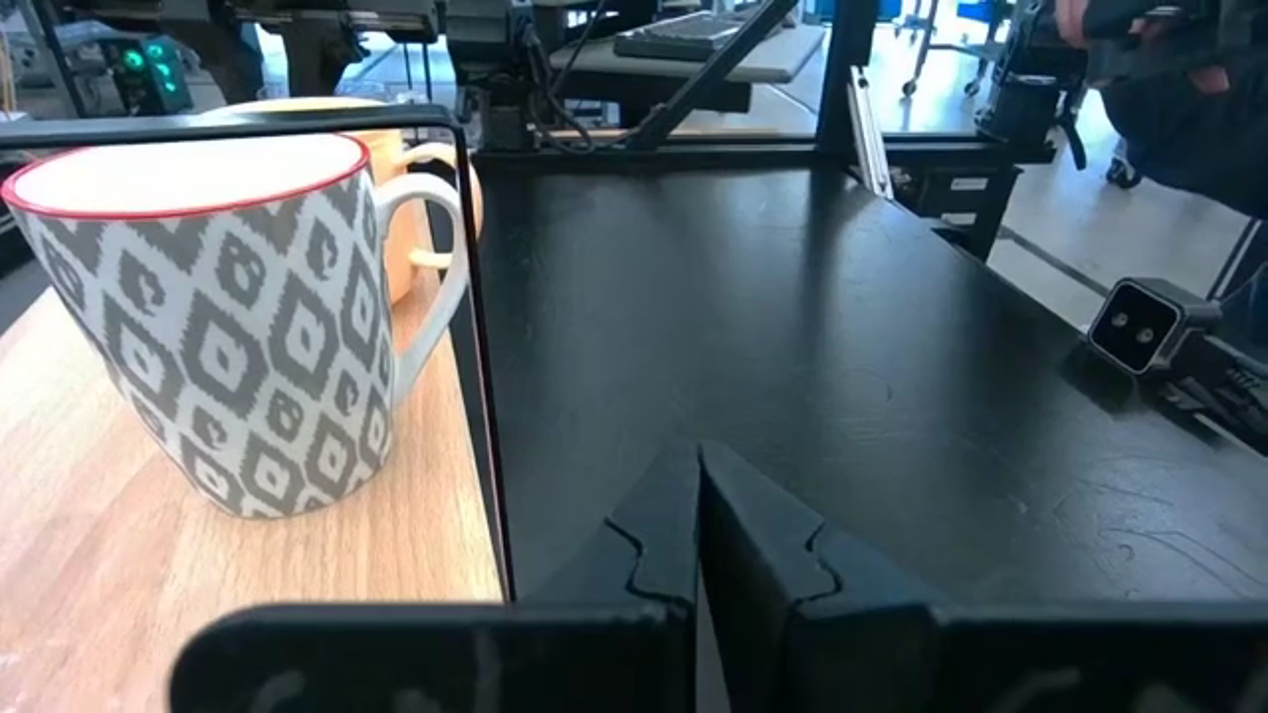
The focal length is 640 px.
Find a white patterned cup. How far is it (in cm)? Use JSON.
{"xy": [205, 240], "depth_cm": 15.0}
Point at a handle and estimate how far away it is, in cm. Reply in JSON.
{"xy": [411, 187], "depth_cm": 19.9}
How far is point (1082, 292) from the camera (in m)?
2.408
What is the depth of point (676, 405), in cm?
33.4
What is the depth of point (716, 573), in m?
0.087
